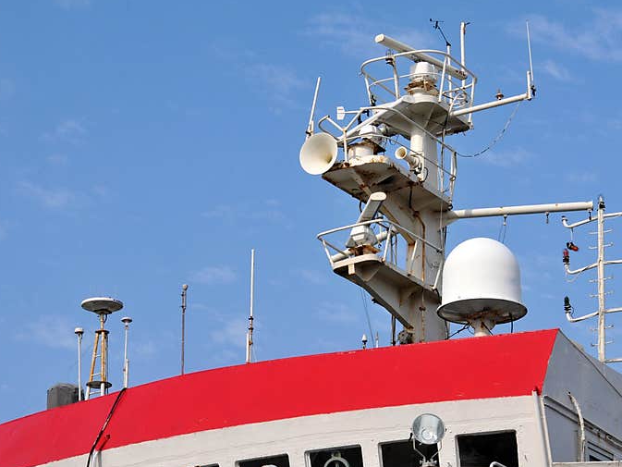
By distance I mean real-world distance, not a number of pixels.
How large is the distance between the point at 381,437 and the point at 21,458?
7.66 m

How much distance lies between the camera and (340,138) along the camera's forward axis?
31.2m

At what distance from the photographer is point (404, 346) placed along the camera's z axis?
853 inches

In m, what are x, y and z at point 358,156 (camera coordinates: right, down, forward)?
(0.99, -1.61, 30.41)

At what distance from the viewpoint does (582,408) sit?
21.6 m

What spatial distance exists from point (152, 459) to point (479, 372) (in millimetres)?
5655

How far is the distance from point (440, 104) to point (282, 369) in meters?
11.2

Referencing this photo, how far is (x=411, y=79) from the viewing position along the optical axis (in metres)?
32.4

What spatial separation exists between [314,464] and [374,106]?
40.4 feet

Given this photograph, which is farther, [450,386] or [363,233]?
[363,233]

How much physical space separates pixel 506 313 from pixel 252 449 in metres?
4.83

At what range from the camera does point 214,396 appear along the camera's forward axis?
75.1 ft

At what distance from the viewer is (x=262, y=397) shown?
22332 mm

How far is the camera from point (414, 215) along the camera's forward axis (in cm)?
3168

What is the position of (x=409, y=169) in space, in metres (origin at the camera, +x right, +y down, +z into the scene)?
(2.13, -1.38, 31.24)

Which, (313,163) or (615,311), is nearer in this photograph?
(313,163)

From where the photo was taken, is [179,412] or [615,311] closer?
[179,412]

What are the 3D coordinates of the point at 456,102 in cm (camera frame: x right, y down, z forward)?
(328, -297, 3271)

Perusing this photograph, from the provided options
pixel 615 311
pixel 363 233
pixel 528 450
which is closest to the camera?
pixel 528 450

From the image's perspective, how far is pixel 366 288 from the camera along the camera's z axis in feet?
97.4

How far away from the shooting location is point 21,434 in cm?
2589

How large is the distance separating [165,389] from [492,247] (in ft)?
19.0

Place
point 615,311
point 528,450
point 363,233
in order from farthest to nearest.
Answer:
point 615,311 → point 363,233 → point 528,450
